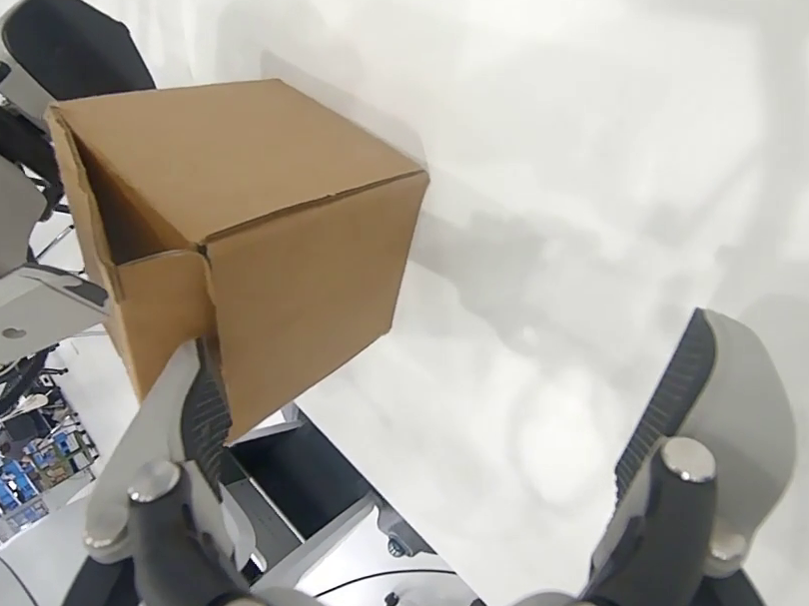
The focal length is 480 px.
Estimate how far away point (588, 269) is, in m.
0.141
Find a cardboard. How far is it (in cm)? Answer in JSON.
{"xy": [244, 217], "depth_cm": 11.3}
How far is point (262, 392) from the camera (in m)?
0.148
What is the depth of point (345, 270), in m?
0.151
